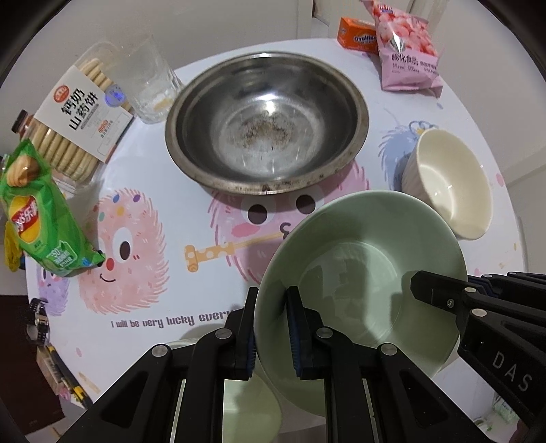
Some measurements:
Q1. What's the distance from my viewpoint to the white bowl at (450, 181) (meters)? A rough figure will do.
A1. 0.18 m

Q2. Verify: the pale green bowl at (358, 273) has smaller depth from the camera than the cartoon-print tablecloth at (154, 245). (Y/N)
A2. Y

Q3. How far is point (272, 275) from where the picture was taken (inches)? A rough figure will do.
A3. 3 in

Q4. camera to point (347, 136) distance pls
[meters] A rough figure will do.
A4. 0.16 m

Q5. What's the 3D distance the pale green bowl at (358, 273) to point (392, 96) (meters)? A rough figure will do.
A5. 0.26 m

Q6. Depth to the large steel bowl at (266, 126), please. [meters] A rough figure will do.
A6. 0.21 m

